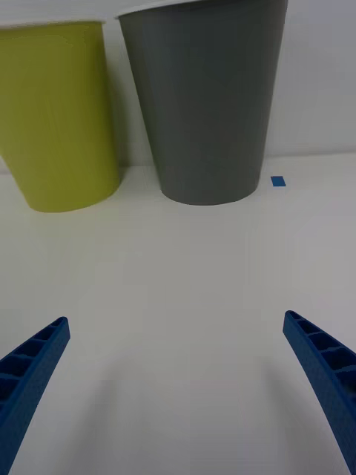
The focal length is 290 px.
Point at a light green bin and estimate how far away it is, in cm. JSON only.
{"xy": [60, 110], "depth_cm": 35.7}
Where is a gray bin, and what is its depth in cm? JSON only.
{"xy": [203, 103], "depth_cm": 32.4}
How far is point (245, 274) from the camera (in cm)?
28.9
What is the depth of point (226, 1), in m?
0.26
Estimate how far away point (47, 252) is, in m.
0.35
